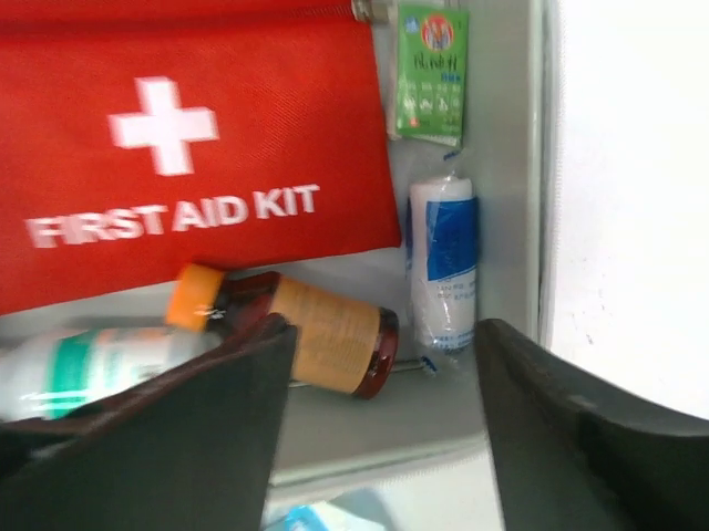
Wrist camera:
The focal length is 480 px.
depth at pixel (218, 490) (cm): 8.9
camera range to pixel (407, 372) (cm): 24.6
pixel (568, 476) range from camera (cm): 7.1
